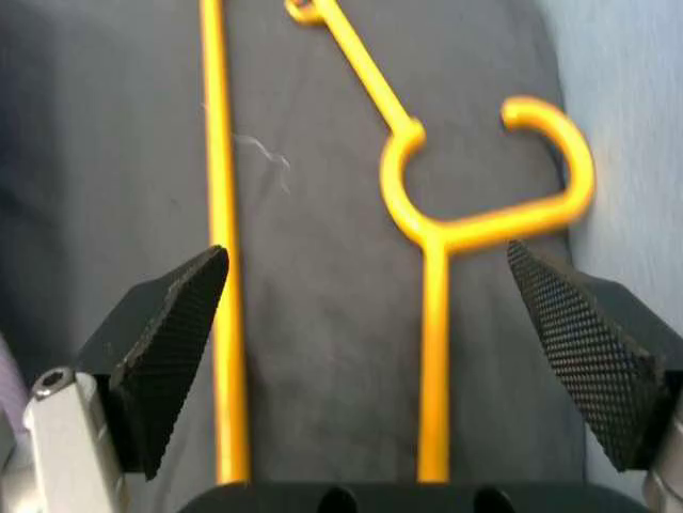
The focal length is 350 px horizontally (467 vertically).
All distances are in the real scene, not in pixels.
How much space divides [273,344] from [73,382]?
0.087m

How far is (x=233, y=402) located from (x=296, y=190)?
0.269 ft

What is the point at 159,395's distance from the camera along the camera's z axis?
79 mm

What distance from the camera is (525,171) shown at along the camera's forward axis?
197 millimetres

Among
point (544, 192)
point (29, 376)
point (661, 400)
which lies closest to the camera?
point (661, 400)

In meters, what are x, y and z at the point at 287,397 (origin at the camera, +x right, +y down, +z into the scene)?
(-0.021, 0.043, 0.143)

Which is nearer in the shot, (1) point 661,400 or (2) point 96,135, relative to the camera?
(1) point 661,400

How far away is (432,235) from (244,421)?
0.350 feet

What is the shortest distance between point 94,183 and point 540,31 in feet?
0.985

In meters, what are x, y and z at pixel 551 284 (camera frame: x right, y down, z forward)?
(0.060, 0.006, 0.097)

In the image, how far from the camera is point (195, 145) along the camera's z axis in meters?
0.184

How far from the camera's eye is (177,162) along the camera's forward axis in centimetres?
17.9

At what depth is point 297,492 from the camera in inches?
1.99

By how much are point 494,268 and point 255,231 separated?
120 millimetres

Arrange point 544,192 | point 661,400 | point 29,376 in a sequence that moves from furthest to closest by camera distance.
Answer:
point 544,192
point 29,376
point 661,400

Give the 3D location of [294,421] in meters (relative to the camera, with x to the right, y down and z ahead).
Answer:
(-0.018, 0.050, 0.140)

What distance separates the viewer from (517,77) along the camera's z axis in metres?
0.231

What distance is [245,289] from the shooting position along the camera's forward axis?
0.158m

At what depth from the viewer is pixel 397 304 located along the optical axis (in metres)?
0.162

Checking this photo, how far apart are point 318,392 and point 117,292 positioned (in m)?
0.096

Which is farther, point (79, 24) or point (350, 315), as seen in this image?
point (79, 24)

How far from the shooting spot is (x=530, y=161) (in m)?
0.199

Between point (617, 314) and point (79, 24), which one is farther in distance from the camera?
point (79, 24)
